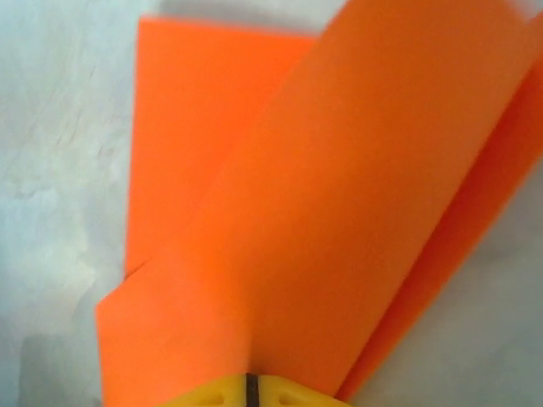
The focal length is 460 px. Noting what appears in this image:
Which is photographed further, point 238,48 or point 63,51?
point 63,51

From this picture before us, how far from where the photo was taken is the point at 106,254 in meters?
0.108

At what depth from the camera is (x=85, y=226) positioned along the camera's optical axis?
11.0cm

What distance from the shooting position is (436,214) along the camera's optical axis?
6.6cm

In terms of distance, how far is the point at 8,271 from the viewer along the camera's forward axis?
129 mm

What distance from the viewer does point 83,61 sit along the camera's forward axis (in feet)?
0.331

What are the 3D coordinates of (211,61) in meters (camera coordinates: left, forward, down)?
(0.011, 0.083, -0.025)

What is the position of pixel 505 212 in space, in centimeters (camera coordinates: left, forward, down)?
(-3.3, 6.7, 0.1)

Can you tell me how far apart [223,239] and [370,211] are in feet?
0.091

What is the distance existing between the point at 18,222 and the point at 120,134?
4.8cm

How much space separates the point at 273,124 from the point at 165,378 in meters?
0.063

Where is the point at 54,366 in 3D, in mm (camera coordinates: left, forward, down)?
(62, 127, 47)

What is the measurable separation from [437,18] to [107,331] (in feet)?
0.312

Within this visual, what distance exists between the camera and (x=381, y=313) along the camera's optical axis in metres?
0.073

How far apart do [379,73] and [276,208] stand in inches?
1.03

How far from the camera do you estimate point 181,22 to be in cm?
8.7

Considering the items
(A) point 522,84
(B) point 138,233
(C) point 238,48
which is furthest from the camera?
(B) point 138,233

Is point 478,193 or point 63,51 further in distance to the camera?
point 63,51

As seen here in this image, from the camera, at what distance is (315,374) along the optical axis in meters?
0.081

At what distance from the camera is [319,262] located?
2.94 inches

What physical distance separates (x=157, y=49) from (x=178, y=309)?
5.2cm

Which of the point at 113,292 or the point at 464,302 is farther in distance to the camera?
the point at 113,292

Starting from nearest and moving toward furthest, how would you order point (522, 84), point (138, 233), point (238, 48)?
point (522, 84), point (238, 48), point (138, 233)
